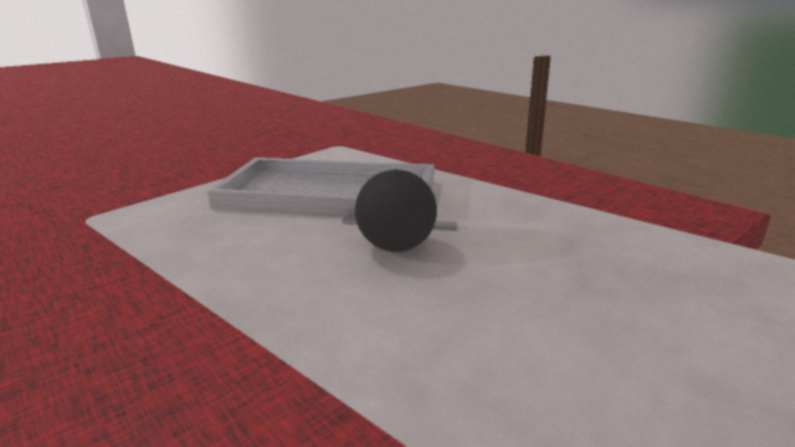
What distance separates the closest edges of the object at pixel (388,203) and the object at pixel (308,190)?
0.020 m
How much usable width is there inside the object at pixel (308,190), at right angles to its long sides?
0.083 m
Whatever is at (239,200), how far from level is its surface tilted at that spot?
90 deg
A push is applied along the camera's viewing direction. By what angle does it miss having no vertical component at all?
24 deg
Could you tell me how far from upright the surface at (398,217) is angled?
13 deg
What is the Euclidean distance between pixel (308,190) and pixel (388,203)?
0.150 m
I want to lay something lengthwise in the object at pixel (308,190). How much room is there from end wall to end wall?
0.167 m
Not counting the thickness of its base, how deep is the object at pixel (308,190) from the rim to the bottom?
0.011 m
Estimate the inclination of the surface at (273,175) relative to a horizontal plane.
2 deg
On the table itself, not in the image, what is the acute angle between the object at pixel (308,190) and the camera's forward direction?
80 deg
